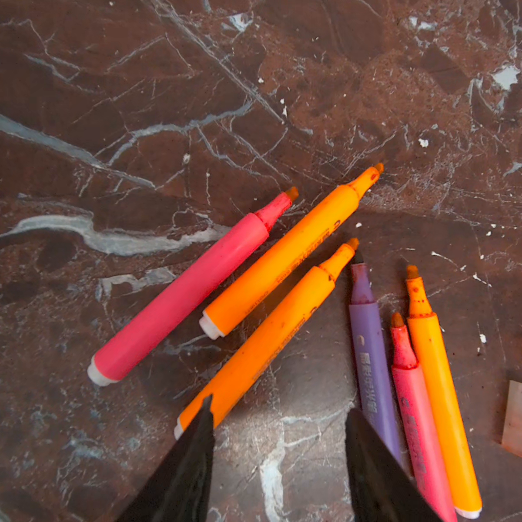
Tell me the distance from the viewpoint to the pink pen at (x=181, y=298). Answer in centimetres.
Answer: Approximately 13.4 cm.
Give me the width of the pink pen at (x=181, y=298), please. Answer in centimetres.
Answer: Probably around 1.5 cm.
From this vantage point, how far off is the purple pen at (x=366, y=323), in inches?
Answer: 5.8 in from the camera.
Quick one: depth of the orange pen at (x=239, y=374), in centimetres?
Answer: Close to 13.1 cm.
